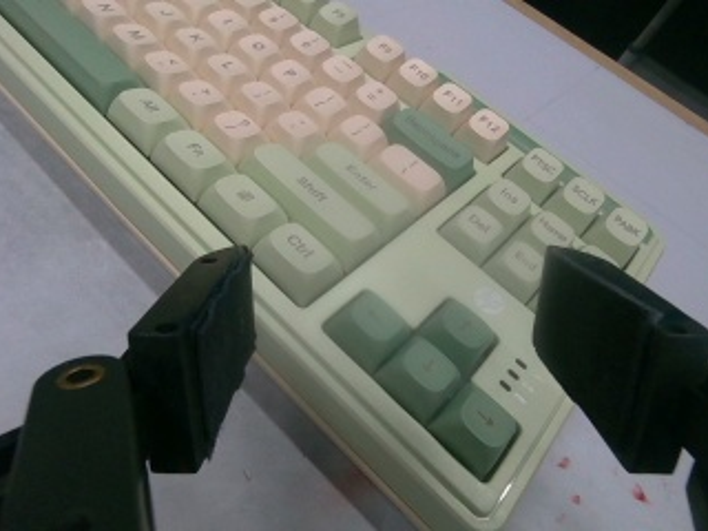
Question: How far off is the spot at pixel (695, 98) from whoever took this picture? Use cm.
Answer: 136.7 cm

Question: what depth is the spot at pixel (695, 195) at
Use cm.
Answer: 29.5 cm

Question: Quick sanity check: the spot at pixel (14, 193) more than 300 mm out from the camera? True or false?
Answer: false

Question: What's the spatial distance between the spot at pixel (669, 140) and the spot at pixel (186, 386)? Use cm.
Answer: 37.6 cm

